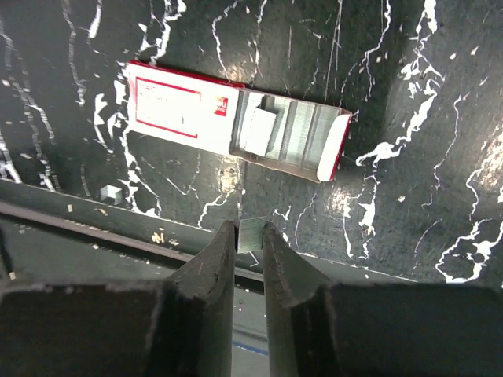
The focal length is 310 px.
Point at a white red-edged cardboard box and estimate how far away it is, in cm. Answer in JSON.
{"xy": [278, 133], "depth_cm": 17.2}
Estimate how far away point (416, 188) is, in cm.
16.8
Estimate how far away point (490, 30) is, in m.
0.132
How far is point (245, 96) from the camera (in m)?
0.165
